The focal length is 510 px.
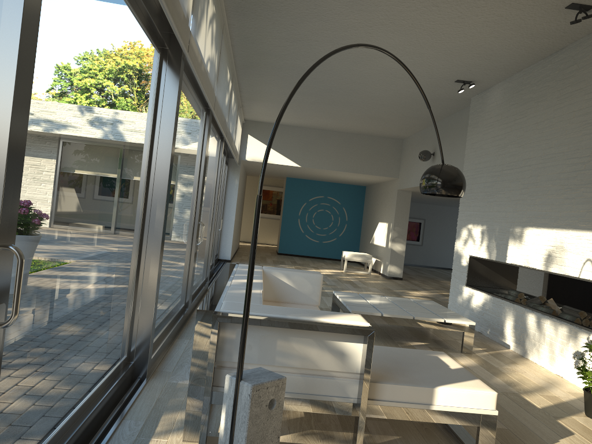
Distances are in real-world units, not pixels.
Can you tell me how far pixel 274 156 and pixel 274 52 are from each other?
490cm

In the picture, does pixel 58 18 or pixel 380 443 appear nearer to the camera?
pixel 58 18

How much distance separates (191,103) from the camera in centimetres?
412

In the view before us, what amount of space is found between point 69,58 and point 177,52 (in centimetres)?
151

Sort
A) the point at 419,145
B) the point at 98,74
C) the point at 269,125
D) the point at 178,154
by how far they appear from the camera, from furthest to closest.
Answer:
the point at 269,125 > the point at 419,145 > the point at 178,154 > the point at 98,74

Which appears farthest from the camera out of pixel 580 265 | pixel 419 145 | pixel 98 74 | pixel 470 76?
pixel 419 145

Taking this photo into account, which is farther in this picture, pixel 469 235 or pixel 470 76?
pixel 469 235

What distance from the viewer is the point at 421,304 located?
5774 millimetres

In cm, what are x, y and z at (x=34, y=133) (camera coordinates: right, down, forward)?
(-82, -26, 161)

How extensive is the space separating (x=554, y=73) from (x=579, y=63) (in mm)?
393

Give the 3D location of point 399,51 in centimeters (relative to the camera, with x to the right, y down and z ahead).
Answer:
(113, -179, 561)

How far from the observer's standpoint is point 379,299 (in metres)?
5.78

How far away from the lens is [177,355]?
3.84 m

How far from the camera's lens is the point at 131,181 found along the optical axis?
2862 mm

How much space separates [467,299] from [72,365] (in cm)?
538

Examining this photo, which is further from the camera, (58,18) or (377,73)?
(377,73)

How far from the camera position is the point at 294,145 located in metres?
11.0

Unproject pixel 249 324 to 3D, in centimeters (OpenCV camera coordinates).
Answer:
(-22, 51, 240)

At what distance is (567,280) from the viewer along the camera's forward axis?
8.64 m

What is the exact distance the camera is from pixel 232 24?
534 cm

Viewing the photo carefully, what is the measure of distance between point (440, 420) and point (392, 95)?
18.7 feet

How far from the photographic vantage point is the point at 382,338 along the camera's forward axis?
5.21 meters

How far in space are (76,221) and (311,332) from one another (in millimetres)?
1188
